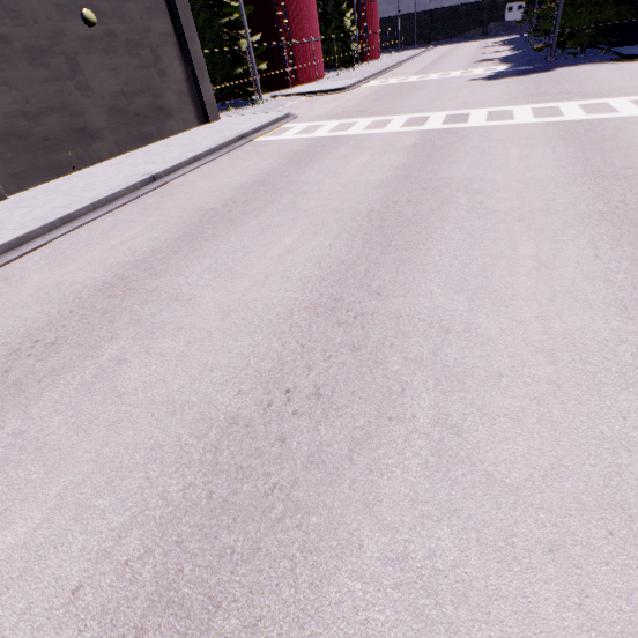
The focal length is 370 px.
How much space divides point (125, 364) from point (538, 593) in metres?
4.31

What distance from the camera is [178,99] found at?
53.6 feet

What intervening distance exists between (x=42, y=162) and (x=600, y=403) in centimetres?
1516

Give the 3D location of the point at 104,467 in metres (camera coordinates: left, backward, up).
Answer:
(1.85, -3.33, -1.28)

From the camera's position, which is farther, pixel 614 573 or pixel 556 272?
pixel 556 272

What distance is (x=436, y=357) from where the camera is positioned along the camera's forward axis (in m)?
3.73

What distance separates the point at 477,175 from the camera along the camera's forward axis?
25.4 ft

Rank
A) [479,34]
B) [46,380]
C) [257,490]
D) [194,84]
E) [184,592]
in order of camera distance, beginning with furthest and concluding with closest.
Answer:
[479,34] > [194,84] > [46,380] > [257,490] > [184,592]

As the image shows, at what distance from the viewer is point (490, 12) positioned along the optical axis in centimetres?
6359

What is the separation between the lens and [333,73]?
37.4 meters

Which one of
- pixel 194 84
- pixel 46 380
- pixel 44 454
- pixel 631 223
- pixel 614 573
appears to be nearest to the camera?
pixel 614 573

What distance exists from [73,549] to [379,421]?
2465 millimetres

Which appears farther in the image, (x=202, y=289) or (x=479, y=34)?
(x=479, y=34)

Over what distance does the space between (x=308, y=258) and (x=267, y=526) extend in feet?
13.1

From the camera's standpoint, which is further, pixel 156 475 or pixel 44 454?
pixel 44 454

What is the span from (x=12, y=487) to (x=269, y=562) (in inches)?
95.9

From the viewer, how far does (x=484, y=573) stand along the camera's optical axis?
226cm

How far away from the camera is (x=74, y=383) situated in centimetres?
429

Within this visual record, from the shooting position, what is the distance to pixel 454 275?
191 inches

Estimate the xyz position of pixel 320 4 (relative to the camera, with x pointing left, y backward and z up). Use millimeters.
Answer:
(-230, -38873, 34231)

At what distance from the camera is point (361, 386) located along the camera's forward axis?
3585 mm

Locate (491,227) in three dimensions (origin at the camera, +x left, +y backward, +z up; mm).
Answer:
(-2779, -5776, 1480)

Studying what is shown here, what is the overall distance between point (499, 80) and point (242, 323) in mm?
21441
